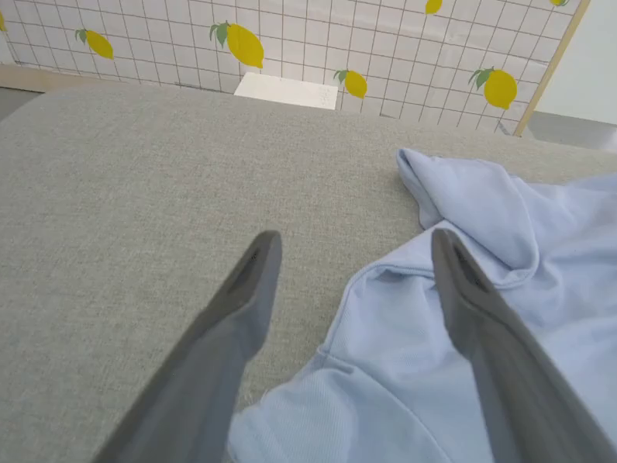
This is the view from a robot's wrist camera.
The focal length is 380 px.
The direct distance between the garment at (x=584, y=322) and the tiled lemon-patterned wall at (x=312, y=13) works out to 77.0 cm.
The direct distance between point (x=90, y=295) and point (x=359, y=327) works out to 15.6 cm.
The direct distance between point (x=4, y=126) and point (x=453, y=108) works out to 83.7 cm.
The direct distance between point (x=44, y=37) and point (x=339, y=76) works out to 67.9 cm.
